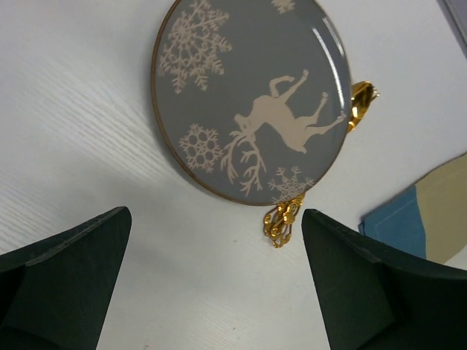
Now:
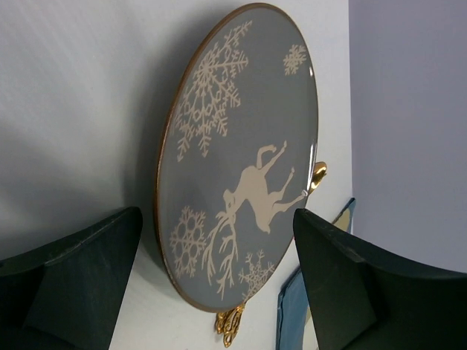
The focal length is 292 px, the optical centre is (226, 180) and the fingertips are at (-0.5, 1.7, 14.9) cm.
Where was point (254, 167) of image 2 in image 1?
[269, 96]
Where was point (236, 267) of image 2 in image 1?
[265, 176]
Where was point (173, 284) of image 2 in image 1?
[187, 172]
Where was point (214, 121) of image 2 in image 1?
[207, 64]
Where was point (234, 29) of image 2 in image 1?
out of view
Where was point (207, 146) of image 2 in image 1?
[204, 82]
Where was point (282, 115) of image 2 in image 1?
[291, 48]
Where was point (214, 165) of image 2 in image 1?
[217, 95]
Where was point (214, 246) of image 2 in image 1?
[233, 156]
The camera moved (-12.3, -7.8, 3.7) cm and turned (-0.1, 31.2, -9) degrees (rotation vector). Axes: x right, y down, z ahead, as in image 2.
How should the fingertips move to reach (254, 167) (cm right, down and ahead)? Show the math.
Same point in image 1: (269, 96)
Lens distortion: small
With the camera's turn undone = (269, 96) rotated by (0.1, -31.2, 9) degrees = (118, 85)
Disparity in x = 118 - 254 = -136 px
Pixels from centre = 118 - 226 = -108 px
Depth = (focal length · move right - pixels from centre · move ahead) / disparity = (292 · (-12.3) - (-108) · 3.7) / (-136) = (-3591.6 - (-399.6)) / (-136) = -3192 / (-136) = 23.5 cm
Right of the camera = (x - centre x) · depth / focal length = (254 - 226) · 23.5 / 292 = 2.3 cm
Down from the camera = (y - centre y) · depth / focal length = (167 - 180) · 23.5 / 292 = -1.0 cm
From the fingertips = (right, down, depth) - fingertips = (2.3, -1.0, 23.5) - (-0.5, 1.7, 14.9) = (2.8, -2.7, 8.6) cm
Would the fingertips close on that exact spot? no
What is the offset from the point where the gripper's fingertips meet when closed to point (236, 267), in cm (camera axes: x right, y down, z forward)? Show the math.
Same point in image 1: (265, 176)
Lens distortion: small
With the camera's turn undone = (265, 176) rotated by (0.1, -31.2, 9) degrees = (99, 168)
Disparity in x = 99 - 236 = -137 px
Pixels from centre = 99 - 226 = -127 px
Depth = (focal length · move right - pixels from centre · move ahead) / disparity = (292 · (-12.3) - (-127) · 3.7) / (-137) = (-3591.6 - (-469.9)) / (-137) = -3121.7 / (-137) = 22.8 cm
Right of the camera = (x - centre x) · depth / focal length = (236 - 226) · 22.8 / 292 = 0.8 cm
Down from the camera = (y - centre y) · depth / focal length = (267 - 180) · 22.8 / 292 = 6.8 cm
From the fingertips = (right, down, depth) - fingertips = (0.8, 6.8, 22.8) - (-0.5, 1.7, 14.9) = (1.3, 5.1, 7.9) cm
Would the fingertips close on that exact spot? no
